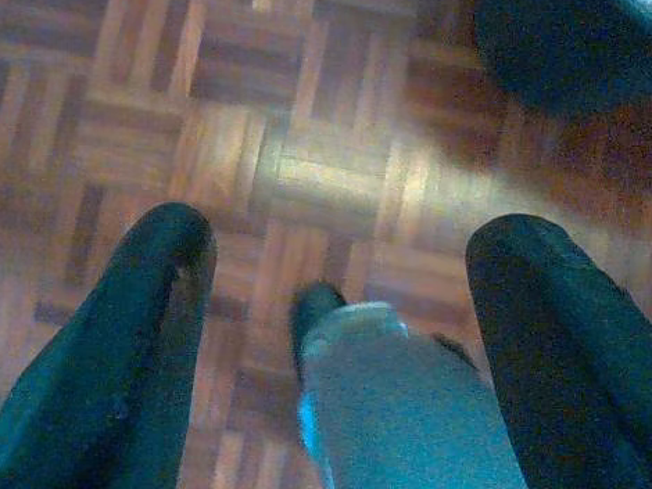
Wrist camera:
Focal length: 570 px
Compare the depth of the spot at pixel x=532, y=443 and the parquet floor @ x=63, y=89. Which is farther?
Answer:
the parquet floor @ x=63, y=89
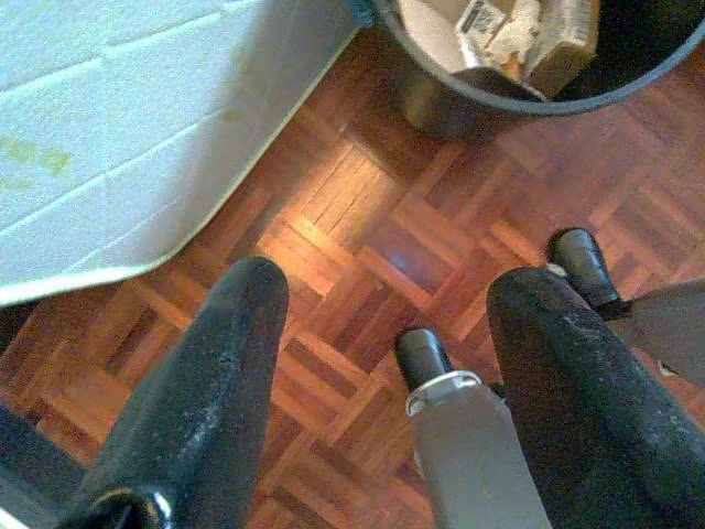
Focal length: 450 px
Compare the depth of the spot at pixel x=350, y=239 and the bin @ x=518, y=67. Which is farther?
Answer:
the spot at pixel x=350, y=239
